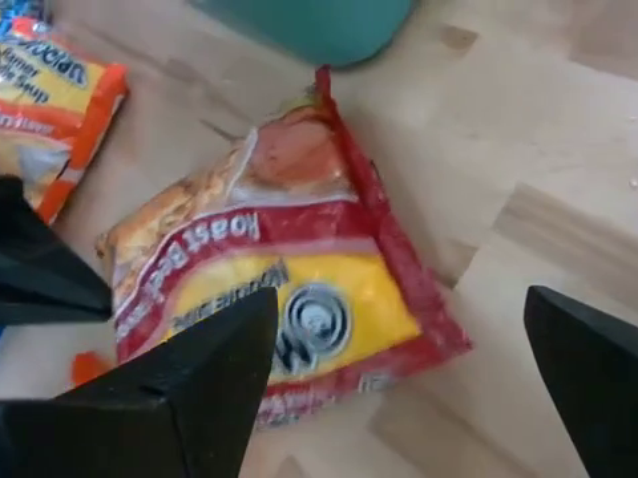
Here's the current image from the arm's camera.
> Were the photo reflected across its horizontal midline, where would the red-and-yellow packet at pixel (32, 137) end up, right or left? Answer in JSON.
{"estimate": "left"}
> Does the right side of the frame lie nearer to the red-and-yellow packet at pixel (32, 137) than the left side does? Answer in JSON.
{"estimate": "no"}
